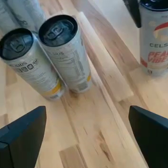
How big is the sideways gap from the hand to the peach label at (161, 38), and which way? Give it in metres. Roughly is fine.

right 0.10 metres

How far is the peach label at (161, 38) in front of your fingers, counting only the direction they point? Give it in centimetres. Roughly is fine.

12 centimetres

